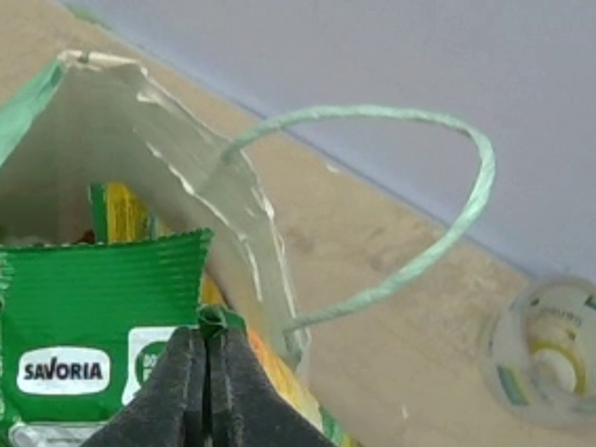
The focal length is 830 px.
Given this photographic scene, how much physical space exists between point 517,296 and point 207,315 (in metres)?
0.442

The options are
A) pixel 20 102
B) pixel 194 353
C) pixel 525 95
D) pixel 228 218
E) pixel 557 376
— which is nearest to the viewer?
pixel 194 353

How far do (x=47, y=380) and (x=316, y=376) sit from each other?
0.398 metres

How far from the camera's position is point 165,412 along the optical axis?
100 mm

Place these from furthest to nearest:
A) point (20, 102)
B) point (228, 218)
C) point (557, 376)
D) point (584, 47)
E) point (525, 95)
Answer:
1. point (557, 376)
2. point (525, 95)
3. point (584, 47)
4. point (228, 218)
5. point (20, 102)

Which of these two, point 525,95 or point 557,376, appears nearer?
point 525,95

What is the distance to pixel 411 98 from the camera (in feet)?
1.873

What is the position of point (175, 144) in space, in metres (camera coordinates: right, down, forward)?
(-0.046, -0.029, 0.306)

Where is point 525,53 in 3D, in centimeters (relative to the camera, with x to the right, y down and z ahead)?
(13.3, -10.0, 50.8)

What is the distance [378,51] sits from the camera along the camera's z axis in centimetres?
55.3

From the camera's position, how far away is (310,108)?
0.617 m

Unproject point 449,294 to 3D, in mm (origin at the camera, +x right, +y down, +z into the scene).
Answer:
(107, 51, 605)

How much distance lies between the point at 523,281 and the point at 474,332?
0.063 metres

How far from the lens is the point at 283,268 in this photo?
282 mm

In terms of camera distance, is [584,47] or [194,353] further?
[584,47]

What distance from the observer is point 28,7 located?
0.612m

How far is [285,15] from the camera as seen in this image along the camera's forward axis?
0.562 m

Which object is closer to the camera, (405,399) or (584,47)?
(584,47)

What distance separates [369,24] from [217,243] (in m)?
0.255

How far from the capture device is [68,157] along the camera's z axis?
0.329m

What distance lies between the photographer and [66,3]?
0.624 meters

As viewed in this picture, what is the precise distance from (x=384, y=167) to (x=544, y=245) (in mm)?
129

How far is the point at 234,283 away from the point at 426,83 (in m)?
0.272
